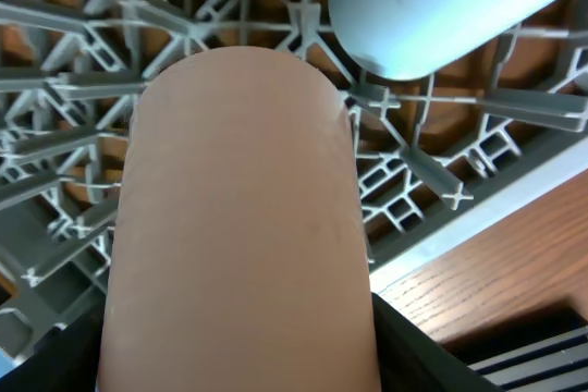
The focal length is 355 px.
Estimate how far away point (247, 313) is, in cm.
6.4
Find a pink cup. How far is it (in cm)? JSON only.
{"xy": [242, 219], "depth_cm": 7.0}
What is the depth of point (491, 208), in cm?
21.7
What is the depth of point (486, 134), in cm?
21.3
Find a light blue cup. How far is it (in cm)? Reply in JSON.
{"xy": [422, 27], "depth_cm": 14.1}
